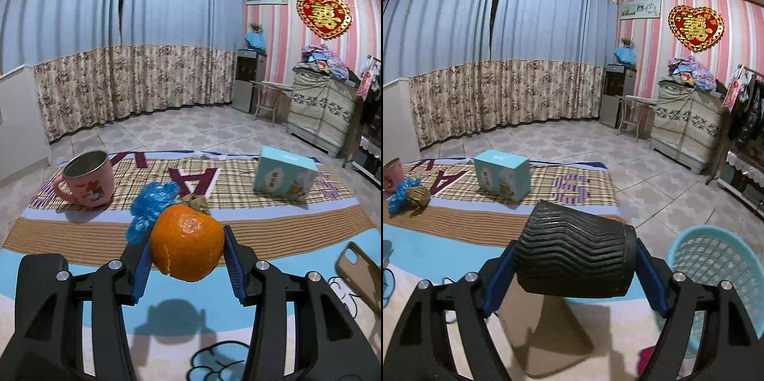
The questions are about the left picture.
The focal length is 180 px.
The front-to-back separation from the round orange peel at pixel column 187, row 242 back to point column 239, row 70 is 221 centimetres.
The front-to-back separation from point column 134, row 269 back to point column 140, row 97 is 201 centimetres.
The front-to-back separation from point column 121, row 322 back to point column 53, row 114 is 138 centimetres.
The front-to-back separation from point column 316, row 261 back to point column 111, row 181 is 6 centimetres.
